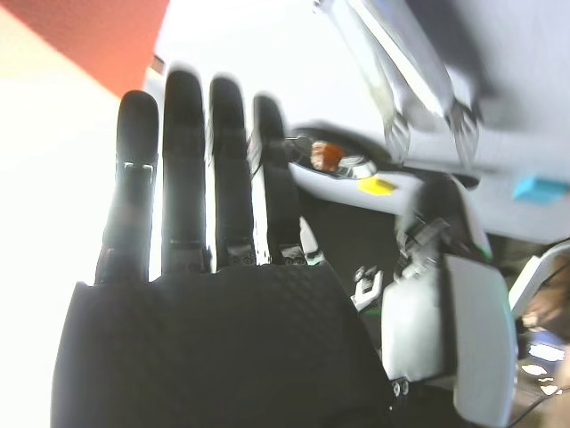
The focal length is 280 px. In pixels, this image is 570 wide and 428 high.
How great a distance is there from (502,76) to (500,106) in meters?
0.037

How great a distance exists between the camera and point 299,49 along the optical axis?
0.766 feet

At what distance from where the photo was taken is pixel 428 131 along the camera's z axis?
28.5 cm

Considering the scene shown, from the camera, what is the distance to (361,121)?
316 millimetres

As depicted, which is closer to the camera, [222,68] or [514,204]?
[222,68]

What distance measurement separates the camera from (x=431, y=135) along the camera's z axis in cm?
29.6

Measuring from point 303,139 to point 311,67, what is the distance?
0.125 m

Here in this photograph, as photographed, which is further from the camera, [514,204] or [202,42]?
[514,204]

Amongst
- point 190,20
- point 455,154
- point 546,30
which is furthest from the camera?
point 455,154

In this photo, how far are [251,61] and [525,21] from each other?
21.1 centimetres

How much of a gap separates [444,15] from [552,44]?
6.6cm

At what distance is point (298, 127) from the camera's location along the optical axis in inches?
14.64

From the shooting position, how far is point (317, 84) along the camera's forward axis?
0.899 ft

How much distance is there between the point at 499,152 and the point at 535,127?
0.058 meters

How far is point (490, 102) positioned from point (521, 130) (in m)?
0.051

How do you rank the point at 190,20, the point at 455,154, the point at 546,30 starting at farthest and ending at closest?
the point at 455,154 → the point at 190,20 → the point at 546,30

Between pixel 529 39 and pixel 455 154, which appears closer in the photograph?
pixel 529 39

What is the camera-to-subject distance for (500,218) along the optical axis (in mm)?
498

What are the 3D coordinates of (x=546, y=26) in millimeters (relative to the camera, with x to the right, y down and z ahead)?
(146, -111, 150)

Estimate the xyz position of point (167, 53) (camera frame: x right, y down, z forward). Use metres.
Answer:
(-0.130, -0.182, 0.299)

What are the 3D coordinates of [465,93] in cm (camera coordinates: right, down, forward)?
(14.4, -10.4, 22.3)

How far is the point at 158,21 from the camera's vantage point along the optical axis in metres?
0.165

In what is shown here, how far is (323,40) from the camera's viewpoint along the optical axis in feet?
0.712
